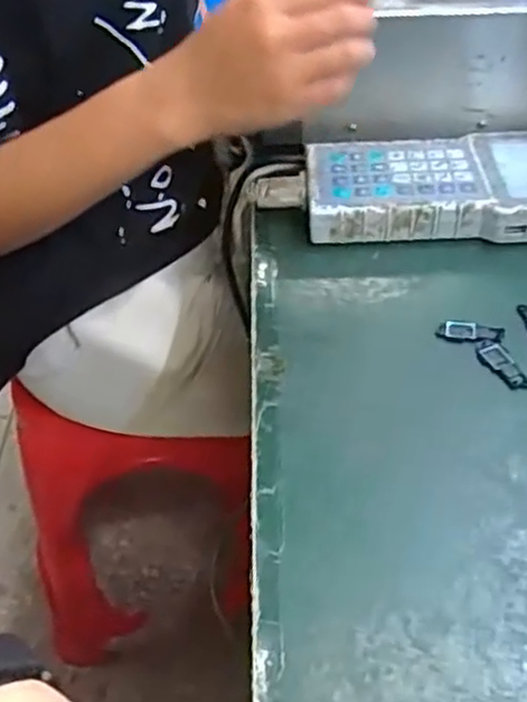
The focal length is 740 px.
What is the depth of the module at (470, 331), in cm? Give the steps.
Edges: (436, 330), (504, 335)
True size ≈ 4.2 cm
Size in the image = √((504 - 436)² + (335 - 330)²) = 68 px
Distance = focal length · true size / size in the image = 740 · 4.2 / 68 = 45.7 cm
